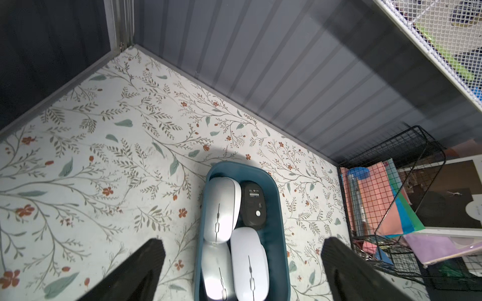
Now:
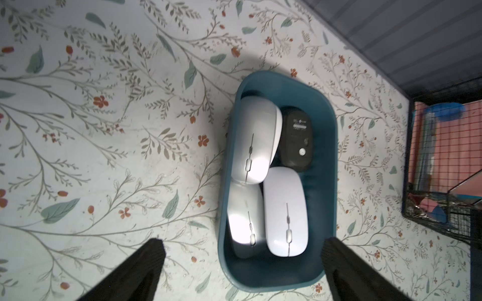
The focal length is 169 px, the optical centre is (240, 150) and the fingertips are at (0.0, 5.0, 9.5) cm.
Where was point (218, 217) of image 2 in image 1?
[194, 276]
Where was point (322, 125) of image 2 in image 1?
[270, 192]
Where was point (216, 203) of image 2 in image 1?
[192, 265]
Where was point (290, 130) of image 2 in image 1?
[247, 198]
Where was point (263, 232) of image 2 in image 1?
[233, 286]
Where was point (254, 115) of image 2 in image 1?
[220, 189]
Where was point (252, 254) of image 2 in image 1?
out of view
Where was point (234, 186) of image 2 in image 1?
[207, 247]
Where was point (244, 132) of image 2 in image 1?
[213, 203]
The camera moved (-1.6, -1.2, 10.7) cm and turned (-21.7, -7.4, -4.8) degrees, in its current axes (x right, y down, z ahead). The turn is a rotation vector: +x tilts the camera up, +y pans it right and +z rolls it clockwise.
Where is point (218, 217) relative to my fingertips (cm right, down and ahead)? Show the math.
Same point in image 1: (194, 276)
Lens distortion: small, but non-square pixels can throw off triangulation
Depth by eye ≈ 19.7 cm
Right of the camera ≈ -2.5 cm
Down from the camera ≈ 7.3 cm
From the fingertips = (right, down, depth) - fingertips = (-2.5, 7.3, 19.7) - (0.0, 5.0, 9.5) = (-2.5, 2.3, 10.2) cm
Between the fingers? no
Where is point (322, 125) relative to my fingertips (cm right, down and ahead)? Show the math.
Same point in image 1: (270, 192)
Lens distortion: small
With the camera's turn undone = (270, 192) rotated by (21.7, 7.4, 4.8) degrees = (291, 131)
Parallax in x = 291 - 322 = -31 px
Pixels from centre = 291 - 240 = 51 px
Depth = (focal length · move right - pixels from centre · move ahead) / parallax = (169 · (-1.6) - 51 · 10.7) / (-31) = (-270.4 - 545.7) / (-31) = -816.1 / (-31) = 26.3 cm
Right of the camera ≈ 12.7 cm
Down from the camera ≈ -3.5 cm
From the fingertips = (right, down, depth) - fingertips = (12.7, -3.5, 26.3) - (0.0, 5.0, 9.5) = (12.7, -8.5, 16.8) cm
Between the fingers? no
